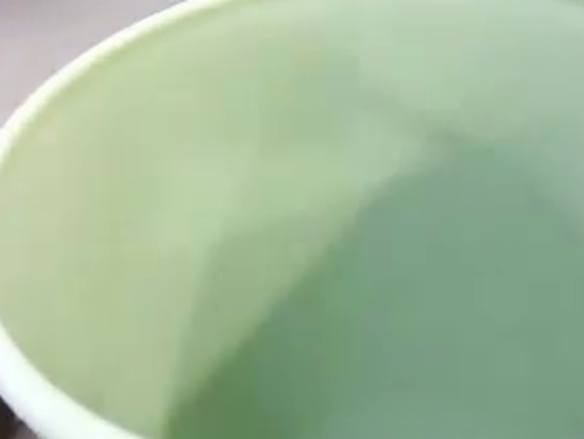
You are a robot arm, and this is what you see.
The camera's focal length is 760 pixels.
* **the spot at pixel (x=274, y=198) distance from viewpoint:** 13.0 cm
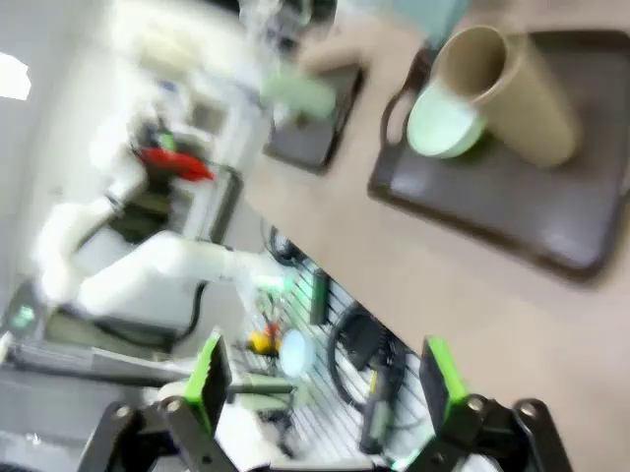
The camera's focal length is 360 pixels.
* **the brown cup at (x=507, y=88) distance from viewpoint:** 23.4 cm
